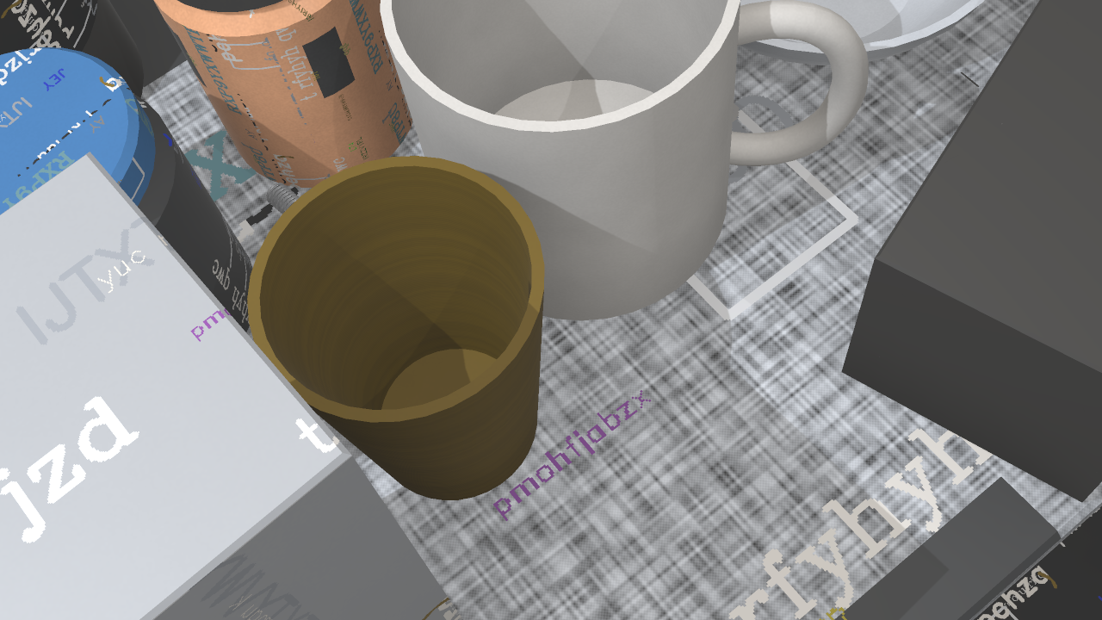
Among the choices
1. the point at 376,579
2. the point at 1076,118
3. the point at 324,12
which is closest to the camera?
the point at 376,579

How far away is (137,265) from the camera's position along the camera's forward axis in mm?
185

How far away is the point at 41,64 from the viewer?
12.69 inches

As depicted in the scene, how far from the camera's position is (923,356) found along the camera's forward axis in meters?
0.330

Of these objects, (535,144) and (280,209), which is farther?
(280,209)

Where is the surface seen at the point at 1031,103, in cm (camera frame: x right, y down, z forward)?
(12.4, -5.3, 32.0)

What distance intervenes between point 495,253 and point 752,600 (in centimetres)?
11.8

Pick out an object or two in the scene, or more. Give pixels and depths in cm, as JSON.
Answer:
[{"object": "mug", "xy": [626, 166], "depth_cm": 31.1}]

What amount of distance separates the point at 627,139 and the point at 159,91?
8.34 inches

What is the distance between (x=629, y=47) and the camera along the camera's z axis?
39.9 centimetres

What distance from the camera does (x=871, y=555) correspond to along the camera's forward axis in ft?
1.124

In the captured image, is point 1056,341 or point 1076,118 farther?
point 1076,118

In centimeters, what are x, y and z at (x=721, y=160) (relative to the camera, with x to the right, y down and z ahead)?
(4.8, -4.2, 35.2)

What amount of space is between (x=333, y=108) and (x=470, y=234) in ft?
0.256

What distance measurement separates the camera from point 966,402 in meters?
0.336

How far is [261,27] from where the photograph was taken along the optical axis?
1.108ft

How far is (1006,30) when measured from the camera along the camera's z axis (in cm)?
41.8

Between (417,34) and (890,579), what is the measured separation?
19.9 cm
